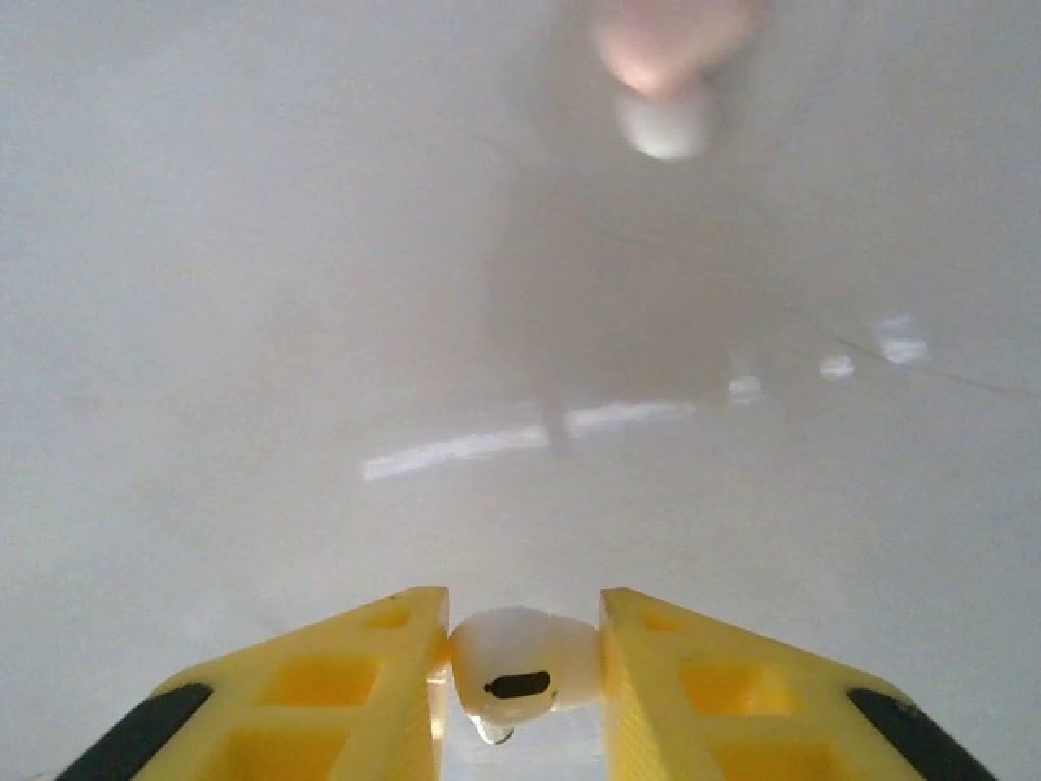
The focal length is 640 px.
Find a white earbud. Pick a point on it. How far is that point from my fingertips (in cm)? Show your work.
Where the fingertips would meet: at (526, 619), depth: about 9.4 cm
White earbud: at (508, 664), depth: about 8.1 cm
Ahead = object depth - fingertip depth = 8.1 - 9.4 = -1.3 cm
Right of the fingertips: about -0.3 cm
Down from the fingertips: about 0.1 cm
Straight-line distance = sqrt(ahead^2 + right^2 + down^2) = sqrt((-1.3)^2 + (-0.3)^2 + 0.1^2) = 1.3 cm
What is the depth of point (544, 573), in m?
0.143
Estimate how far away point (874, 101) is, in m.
0.091
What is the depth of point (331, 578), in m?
0.156
